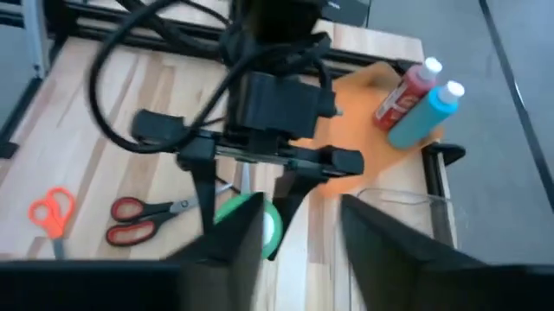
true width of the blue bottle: 47 mm.
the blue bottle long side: 155 mm.
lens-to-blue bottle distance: 440 mm.
